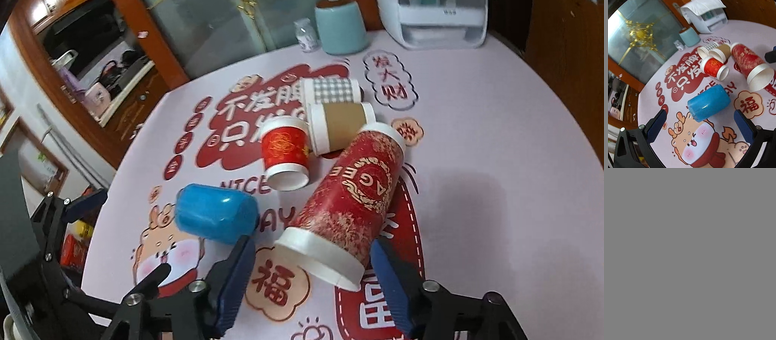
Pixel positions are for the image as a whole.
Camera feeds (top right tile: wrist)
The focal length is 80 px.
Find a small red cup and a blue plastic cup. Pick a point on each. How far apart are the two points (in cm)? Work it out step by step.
Small red cup: pixel (714, 67), depth ~ 23.7 cm
Blue plastic cup: pixel (708, 102), depth ~ 19.1 cm
Gap in the image plane ~ 10.1 cm
Depth gap = 23.7 - 19.1 = 4.6 cm
Distance = sqrt(gap in the image plane**2 + depth gap**2) = sqrt(10.1**2 + 4.6**2) = 11.1 cm
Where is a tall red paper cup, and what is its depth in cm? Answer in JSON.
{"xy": [751, 65], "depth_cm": 15.6}
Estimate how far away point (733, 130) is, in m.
0.176
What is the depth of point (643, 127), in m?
0.063
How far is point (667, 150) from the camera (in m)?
0.221
